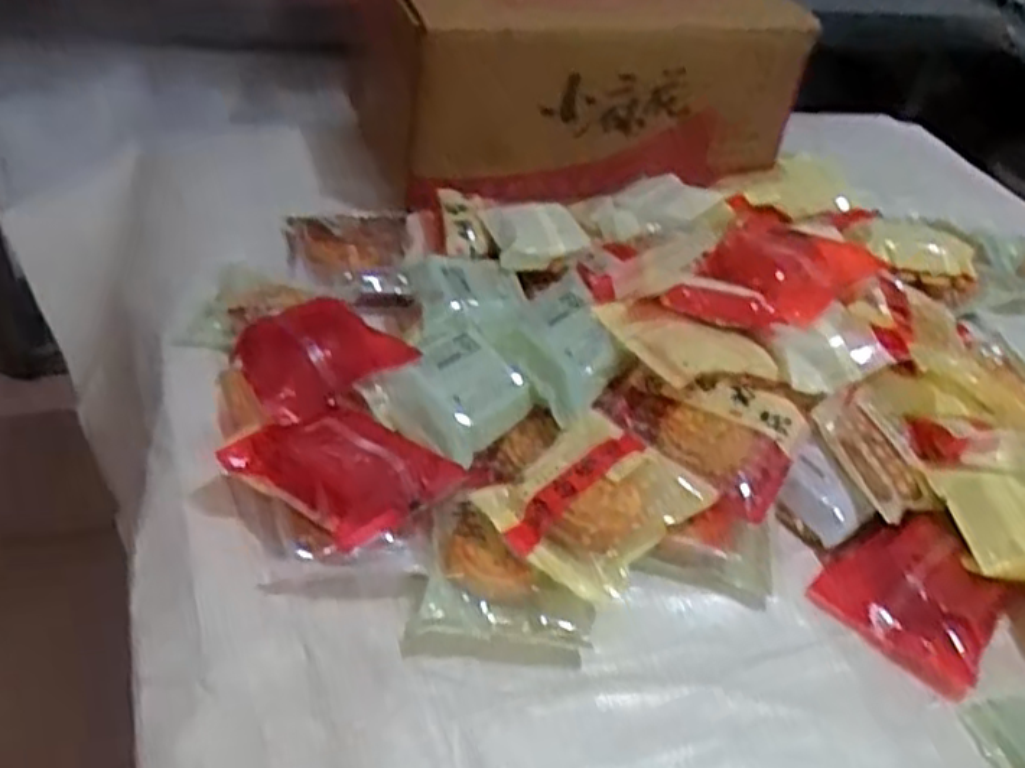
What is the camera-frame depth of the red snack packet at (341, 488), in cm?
64.7
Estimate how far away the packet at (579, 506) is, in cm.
65.0
